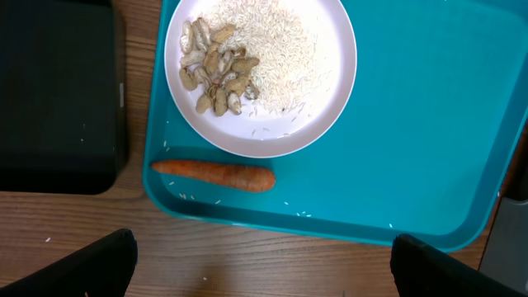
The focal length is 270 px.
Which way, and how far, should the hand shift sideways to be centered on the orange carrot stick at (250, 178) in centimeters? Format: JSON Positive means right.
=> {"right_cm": -1.5}
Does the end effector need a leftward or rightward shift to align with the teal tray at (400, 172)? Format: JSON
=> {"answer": "right"}
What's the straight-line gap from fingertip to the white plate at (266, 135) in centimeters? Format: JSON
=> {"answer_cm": 20.1}
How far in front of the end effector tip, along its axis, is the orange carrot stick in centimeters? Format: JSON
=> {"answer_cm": 16.1}
